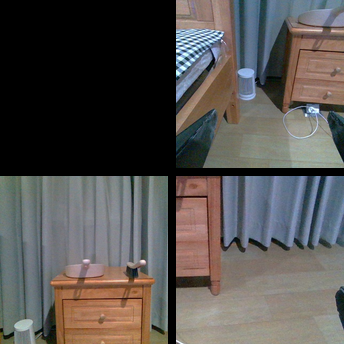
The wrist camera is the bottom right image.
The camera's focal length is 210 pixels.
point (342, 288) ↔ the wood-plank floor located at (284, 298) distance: 0.829 m
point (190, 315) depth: 0.775 m
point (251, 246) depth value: 1.213 m
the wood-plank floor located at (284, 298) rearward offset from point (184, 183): 0.359 m
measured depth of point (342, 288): 0.104 m
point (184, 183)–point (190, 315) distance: 0.475 m
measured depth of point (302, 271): 1.078 m
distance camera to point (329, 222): 1.040 m
